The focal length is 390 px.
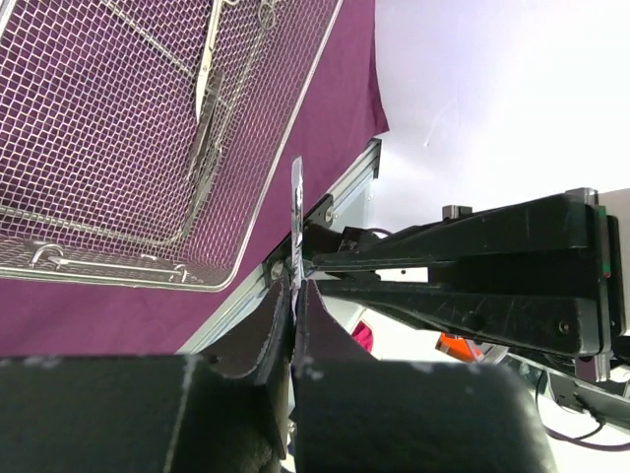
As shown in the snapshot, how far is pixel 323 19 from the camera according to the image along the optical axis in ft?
1.32

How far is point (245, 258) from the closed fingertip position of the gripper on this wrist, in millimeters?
373

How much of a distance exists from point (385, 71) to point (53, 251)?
0.66 meters

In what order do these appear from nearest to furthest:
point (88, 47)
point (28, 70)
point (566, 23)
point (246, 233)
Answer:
point (28, 70) → point (88, 47) → point (246, 233) → point (566, 23)

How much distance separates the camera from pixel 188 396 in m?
0.03

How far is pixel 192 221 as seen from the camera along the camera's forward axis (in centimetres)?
39.7

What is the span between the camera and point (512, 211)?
16.9 centimetres

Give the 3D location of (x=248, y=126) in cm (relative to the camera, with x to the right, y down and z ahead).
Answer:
(-6.8, -12.1, 41.0)

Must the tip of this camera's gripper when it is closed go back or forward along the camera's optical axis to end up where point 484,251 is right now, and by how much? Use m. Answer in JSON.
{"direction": "forward", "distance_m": 0.025}

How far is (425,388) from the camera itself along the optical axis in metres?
0.03

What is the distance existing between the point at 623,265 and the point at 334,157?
0.53 metres

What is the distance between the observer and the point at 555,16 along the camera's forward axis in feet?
1.80

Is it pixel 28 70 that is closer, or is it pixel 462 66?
pixel 28 70

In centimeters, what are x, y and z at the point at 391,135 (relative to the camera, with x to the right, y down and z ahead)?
(16.1, -21.6, 79.3)

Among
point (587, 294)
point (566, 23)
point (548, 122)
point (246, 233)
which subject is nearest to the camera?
point (587, 294)

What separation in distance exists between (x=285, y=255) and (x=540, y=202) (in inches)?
18.32

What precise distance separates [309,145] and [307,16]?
18.8 centimetres

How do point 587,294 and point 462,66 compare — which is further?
point 462,66

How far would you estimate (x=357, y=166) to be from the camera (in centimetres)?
76.6

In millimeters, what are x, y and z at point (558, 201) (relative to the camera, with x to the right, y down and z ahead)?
(100, -16, 156)

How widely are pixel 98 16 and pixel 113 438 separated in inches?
12.41

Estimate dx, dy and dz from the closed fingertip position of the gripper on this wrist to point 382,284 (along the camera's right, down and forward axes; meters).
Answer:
(0.040, 0.005, 0.046)

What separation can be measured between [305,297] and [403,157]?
2.431ft

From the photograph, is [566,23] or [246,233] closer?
[246,233]

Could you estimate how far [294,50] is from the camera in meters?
0.41

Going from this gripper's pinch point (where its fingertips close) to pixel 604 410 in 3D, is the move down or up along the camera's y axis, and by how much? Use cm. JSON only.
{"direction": "down", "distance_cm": 26.1}

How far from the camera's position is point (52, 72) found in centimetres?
24.8
